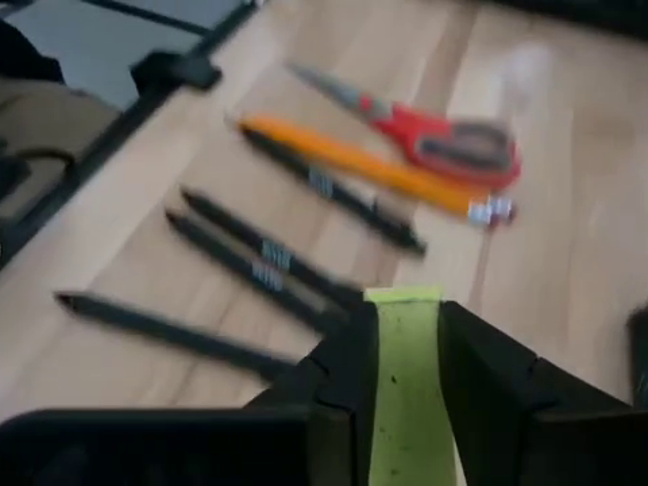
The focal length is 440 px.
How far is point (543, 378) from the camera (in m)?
0.065
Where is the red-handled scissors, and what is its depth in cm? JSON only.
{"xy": [463, 149], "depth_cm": 27.8}
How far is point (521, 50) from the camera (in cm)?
37.6
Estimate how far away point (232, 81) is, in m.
0.312
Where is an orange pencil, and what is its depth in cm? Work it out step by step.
Location: (485, 208)
Edge pixels: (239, 121), (509, 216)
Size in the image = √((509 - 239)² + (216 - 121)²) = 286 px
True size ≈ 18.0 cm
Distance from the camera = focal length · true size / size in the image = 440 · 18.0 / 286 = 27.7 cm
